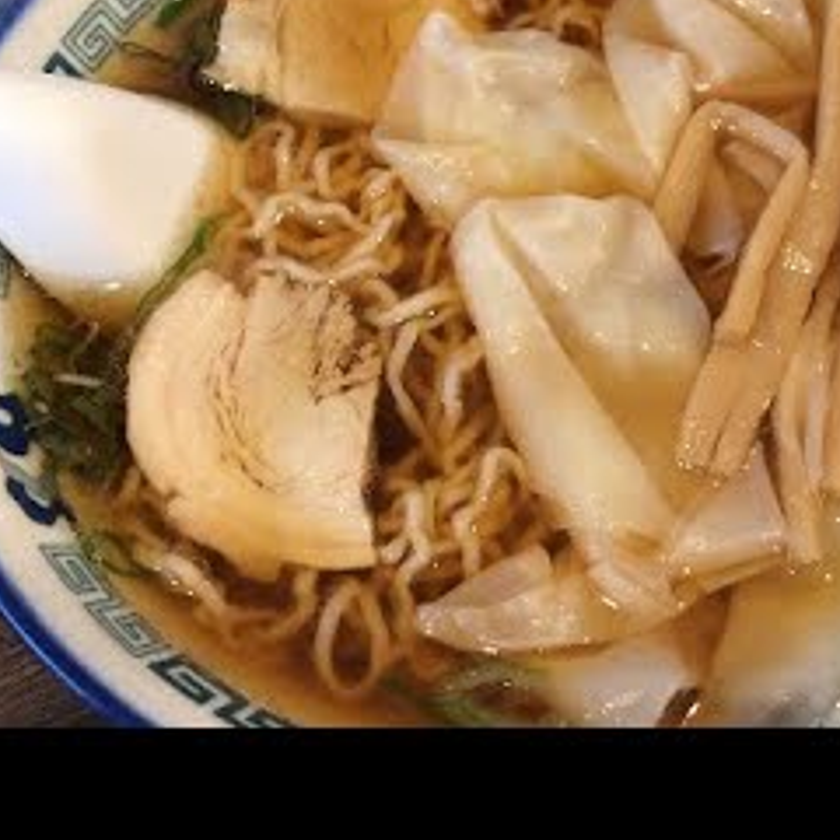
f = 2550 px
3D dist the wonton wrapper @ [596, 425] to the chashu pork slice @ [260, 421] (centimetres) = 5.6
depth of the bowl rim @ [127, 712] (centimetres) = 37.6
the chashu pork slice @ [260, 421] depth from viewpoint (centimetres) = 42.7
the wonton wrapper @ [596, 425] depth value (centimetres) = 42.6
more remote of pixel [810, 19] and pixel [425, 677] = pixel [810, 19]
